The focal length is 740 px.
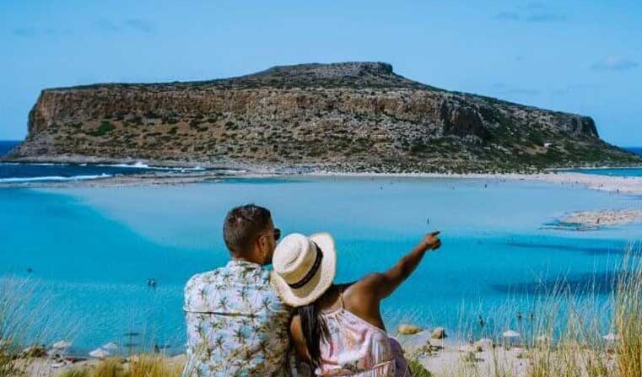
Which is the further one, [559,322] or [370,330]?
[559,322]

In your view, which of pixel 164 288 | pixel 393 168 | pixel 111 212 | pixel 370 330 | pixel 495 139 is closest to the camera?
pixel 370 330

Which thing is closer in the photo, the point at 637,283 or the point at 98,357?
the point at 637,283

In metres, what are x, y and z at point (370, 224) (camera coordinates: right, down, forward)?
(1.32, 0.96, 19.58)

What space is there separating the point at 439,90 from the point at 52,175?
38.6 metres

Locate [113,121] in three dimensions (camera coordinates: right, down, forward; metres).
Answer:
(-16.51, -5.34, 61.33)

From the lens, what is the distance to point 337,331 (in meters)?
3.79

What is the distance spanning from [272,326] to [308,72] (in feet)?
239

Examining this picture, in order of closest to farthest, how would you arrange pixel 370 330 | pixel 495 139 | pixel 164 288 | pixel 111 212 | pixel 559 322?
pixel 370 330 < pixel 559 322 < pixel 164 288 < pixel 111 212 < pixel 495 139

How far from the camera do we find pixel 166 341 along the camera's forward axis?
890 centimetres

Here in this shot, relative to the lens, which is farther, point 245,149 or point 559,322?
point 245,149

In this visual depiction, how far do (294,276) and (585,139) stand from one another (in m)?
71.2

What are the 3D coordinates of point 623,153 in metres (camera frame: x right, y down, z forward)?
(28.70, -3.34, 68.59)

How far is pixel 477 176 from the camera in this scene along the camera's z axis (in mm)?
41742

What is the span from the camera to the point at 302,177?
129 feet

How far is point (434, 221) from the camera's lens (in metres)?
20.5

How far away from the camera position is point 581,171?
50.5 meters

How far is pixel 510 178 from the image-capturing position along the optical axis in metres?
40.9

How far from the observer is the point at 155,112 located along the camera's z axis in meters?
61.6

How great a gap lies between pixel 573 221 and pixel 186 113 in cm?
4432

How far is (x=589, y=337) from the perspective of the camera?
447 cm

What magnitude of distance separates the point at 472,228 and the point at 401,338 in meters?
11.1

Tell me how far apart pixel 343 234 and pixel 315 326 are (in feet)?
45.2
